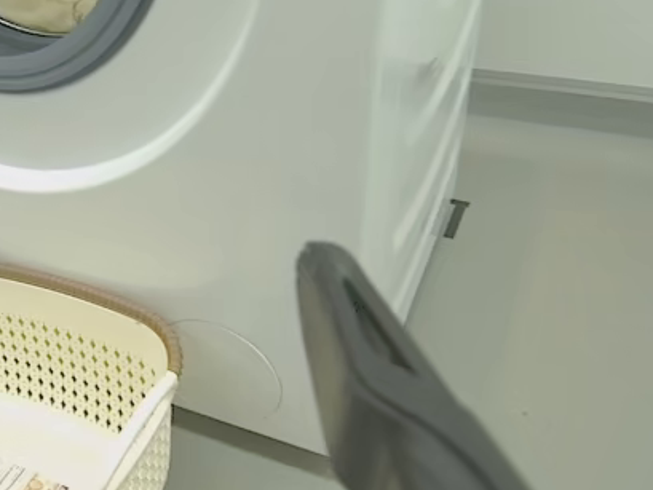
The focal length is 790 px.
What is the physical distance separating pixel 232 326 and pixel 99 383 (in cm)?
14.0

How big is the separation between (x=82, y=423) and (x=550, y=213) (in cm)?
58.8

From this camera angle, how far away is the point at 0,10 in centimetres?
60.9

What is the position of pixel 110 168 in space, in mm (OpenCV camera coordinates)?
(-150, -53, 544)

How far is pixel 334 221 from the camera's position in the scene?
0.504 meters

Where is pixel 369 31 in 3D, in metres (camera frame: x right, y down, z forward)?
(0.023, -0.112, 0.422)

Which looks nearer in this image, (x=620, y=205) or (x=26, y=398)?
(x=26, y=398)

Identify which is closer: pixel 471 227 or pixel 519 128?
pixel 471 227

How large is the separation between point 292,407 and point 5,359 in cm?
26.2

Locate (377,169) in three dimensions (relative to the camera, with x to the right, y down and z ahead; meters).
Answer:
(0.030, -0.046, 0.493)

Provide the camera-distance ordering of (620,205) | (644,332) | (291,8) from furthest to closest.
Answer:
1. (620,205)
2. (644,332)
3. (291,8)

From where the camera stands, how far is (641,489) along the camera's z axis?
689 mm

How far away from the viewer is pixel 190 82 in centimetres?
49.1

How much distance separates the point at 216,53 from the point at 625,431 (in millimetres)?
480

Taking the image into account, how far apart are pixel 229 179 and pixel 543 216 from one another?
21.92 inches

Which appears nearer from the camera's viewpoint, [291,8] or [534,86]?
[291,8]

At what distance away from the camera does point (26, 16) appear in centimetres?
60.6

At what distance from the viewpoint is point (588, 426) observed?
0.734m

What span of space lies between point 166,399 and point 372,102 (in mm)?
234

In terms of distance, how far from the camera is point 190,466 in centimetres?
65.8

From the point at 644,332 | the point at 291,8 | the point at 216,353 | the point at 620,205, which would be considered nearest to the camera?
the point at 291,8

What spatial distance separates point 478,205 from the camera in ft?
3.233

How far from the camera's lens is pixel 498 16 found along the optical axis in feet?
3.476
